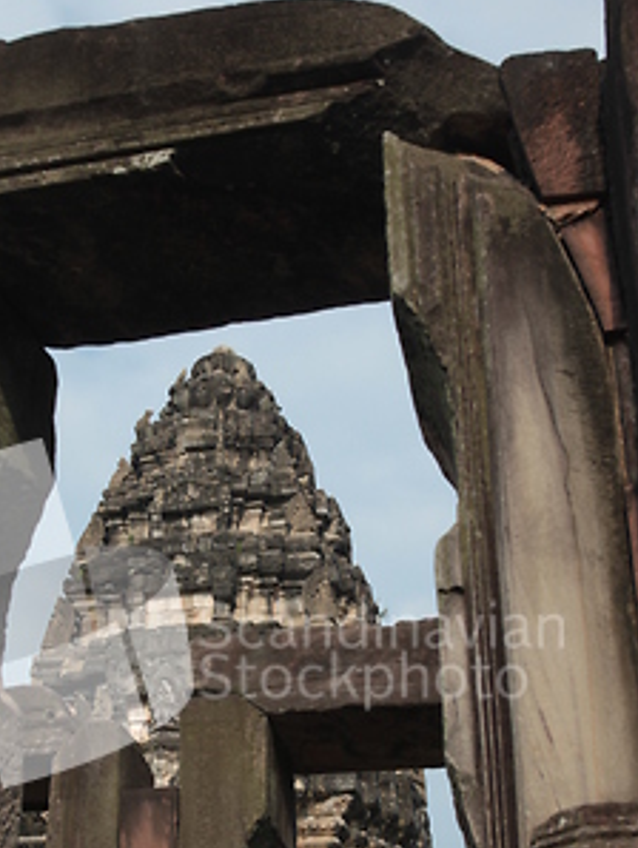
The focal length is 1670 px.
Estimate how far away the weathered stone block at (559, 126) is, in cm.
391.8
